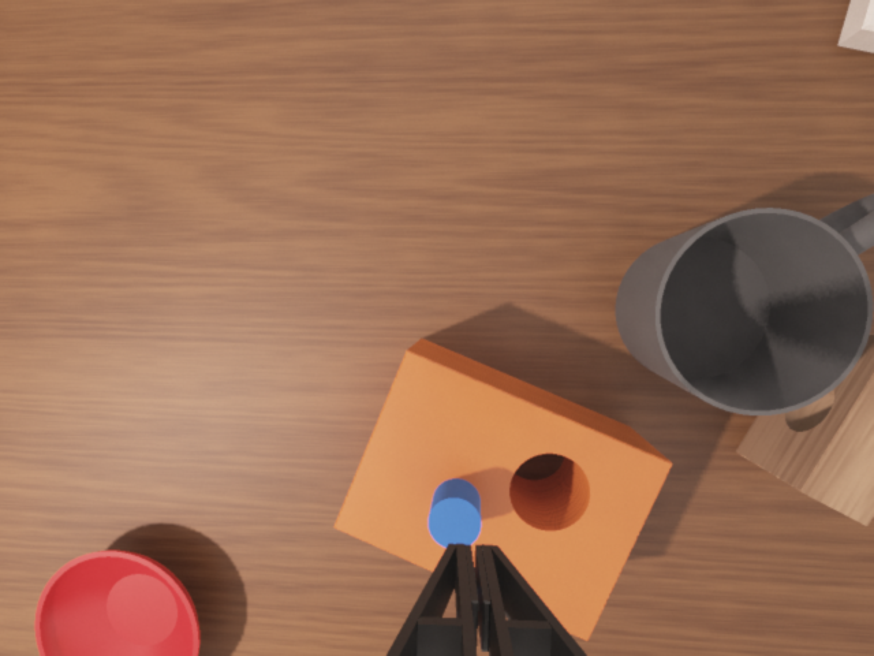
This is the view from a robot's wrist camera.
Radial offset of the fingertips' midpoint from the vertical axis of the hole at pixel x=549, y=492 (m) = 0.034
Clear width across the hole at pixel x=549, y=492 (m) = 0.030
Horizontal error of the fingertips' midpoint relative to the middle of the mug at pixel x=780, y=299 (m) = 0.109
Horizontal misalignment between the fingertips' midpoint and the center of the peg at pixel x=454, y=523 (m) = 0.025
